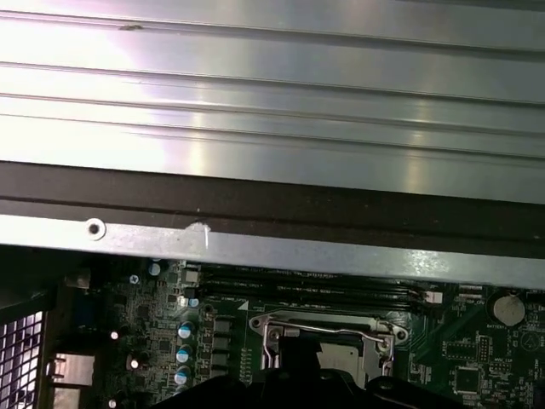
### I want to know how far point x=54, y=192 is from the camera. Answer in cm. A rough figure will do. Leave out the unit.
7

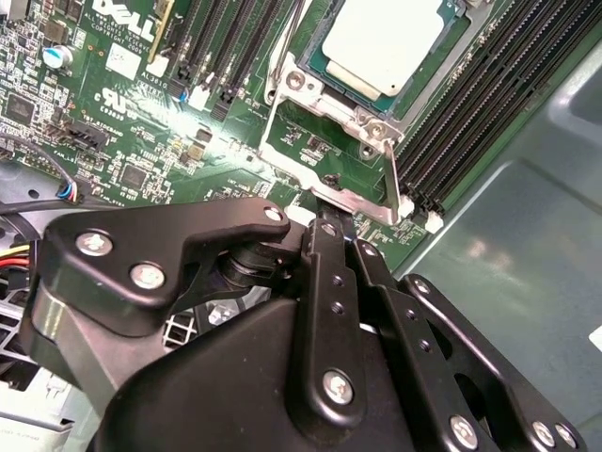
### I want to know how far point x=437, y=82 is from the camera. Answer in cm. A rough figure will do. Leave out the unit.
18

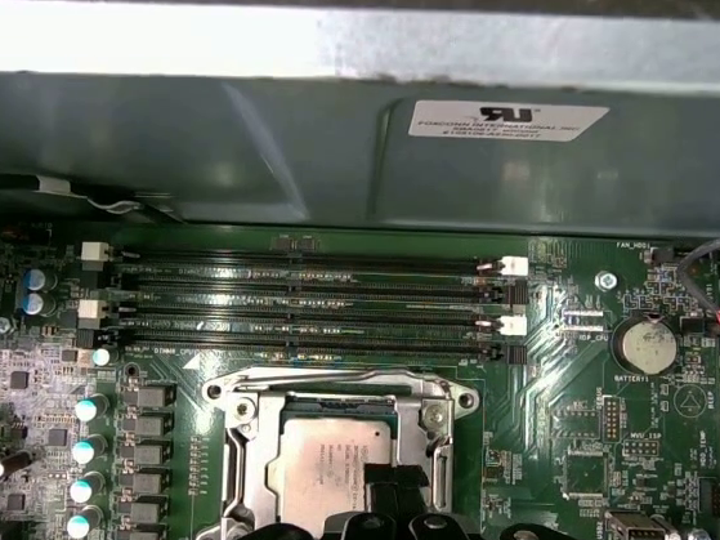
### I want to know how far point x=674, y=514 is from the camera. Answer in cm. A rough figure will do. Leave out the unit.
19

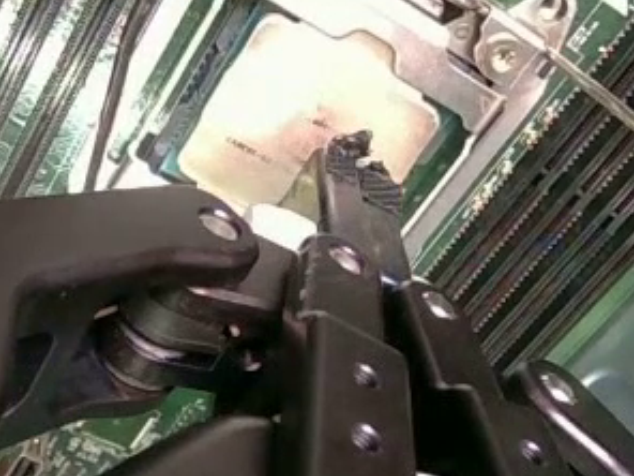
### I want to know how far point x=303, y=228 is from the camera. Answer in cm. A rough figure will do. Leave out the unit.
14

